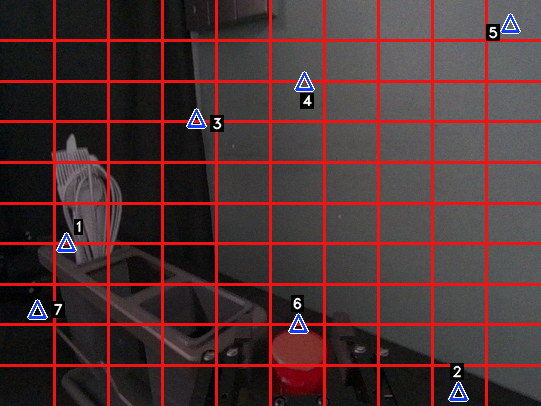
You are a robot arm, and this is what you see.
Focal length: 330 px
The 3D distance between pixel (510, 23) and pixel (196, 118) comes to 70.3 centimetres.
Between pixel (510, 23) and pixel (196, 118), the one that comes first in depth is pixel (510, 23).
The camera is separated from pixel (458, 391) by 34.3 centimetres.
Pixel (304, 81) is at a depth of 72.3 centimetres.
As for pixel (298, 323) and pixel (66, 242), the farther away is pixel (298, 323).
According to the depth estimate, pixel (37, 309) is 48.5 centimetres from the camera.
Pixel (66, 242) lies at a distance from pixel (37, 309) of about 25.2 centimetres.
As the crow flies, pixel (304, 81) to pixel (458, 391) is 61.0 centimetres.
